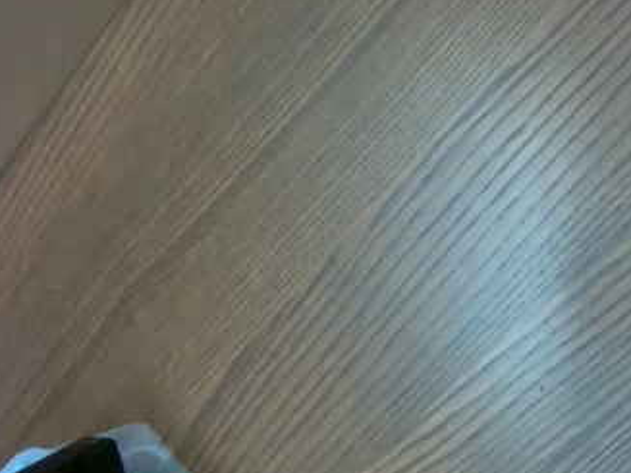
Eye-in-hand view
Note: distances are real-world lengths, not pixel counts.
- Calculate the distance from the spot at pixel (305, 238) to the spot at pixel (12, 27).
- 0.245 meters.
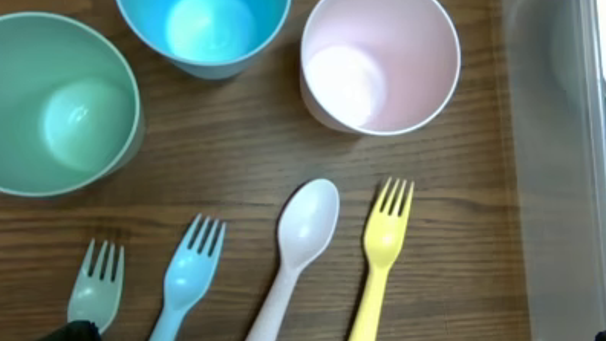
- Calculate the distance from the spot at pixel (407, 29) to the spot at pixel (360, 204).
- 0.111 meters.
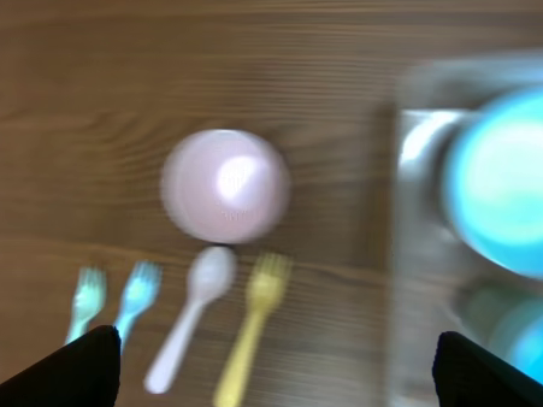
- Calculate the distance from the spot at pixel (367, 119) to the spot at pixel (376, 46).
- 0.060 meters.
